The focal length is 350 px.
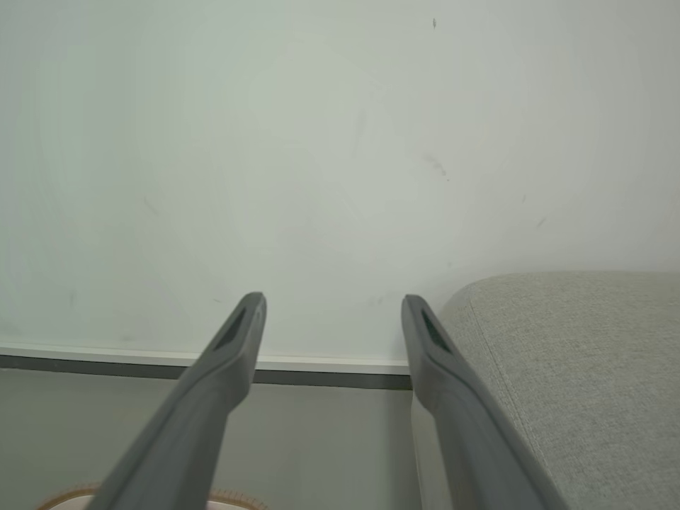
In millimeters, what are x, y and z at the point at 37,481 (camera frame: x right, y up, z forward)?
(-486, -361, 492)

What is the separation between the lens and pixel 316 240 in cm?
54.1

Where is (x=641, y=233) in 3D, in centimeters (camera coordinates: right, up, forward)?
(44.7, 3.3, 50.0)

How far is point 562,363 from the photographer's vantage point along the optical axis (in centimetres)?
26.1

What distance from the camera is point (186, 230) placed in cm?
54.7

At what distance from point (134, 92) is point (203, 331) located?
1.314ft

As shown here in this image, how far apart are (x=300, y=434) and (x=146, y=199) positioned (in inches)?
18.24

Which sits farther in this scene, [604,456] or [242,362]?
[604,456]

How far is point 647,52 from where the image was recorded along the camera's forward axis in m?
0.404

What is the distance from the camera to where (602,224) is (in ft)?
1.640

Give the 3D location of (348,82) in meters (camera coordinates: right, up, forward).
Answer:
(0.010, 0.215, 0.444)

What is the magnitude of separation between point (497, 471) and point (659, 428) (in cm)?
23.5

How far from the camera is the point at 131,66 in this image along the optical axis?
1.473ft

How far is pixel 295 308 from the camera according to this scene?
60.3cm

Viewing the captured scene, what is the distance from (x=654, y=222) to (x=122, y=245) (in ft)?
2.710

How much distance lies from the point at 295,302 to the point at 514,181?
387 mm

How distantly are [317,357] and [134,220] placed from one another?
0.393m

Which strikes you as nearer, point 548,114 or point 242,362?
point 242,362

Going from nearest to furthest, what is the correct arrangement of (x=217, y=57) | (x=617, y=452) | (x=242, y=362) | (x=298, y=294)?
(x=242, y=362)
(x=617, y=452)
(x=217, y=57)
(x=298, y=294)

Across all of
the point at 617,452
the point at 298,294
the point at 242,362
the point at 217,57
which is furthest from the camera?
the point at 298,294

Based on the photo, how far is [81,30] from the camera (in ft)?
1.421

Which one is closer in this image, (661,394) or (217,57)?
(661,394)

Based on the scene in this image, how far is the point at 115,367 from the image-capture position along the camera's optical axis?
691 millimetres
